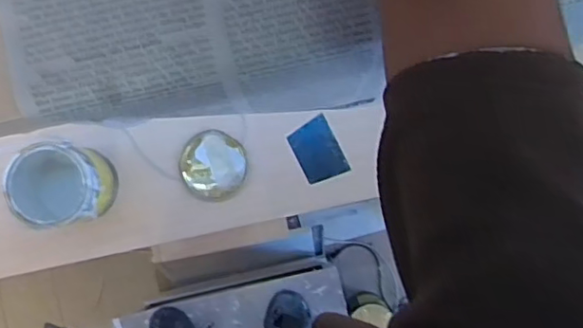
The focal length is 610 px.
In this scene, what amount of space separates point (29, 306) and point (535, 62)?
215.0 cm

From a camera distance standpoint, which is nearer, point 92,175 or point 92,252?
point 92,175

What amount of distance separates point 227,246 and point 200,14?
4.404 ft

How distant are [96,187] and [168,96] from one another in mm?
967

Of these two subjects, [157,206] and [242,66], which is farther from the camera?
[157,206]

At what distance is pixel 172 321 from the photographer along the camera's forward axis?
1506 millimetres

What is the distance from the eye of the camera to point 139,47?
27.8cm

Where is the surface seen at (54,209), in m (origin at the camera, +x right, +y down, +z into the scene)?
(-0.464, 0.090, 1.200)

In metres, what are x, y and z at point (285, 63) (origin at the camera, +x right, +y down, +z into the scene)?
(-0.003, -0.047, 0.286)

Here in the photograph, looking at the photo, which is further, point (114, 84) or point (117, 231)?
point (117, 231)

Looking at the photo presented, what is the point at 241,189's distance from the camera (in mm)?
1327

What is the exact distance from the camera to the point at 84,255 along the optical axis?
1406 mm

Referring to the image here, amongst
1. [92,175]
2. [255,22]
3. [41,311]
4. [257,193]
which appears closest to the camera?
[255,22]

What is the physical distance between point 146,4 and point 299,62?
0.244 ft

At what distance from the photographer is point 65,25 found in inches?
10.92

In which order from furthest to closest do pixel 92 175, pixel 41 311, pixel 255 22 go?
1. pixel 41 311
2. pixel 92 175
3. pixel 255 22

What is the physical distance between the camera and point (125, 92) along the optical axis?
282 millimetres

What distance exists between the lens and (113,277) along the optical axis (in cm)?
205.8

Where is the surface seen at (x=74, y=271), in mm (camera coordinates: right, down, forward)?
(-726, 361, 2050)

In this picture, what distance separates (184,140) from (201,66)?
3.458 ft

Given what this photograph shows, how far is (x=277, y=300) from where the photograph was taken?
5.048 feet

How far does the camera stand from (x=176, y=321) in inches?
59.10

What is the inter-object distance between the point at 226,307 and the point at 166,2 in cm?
139.4
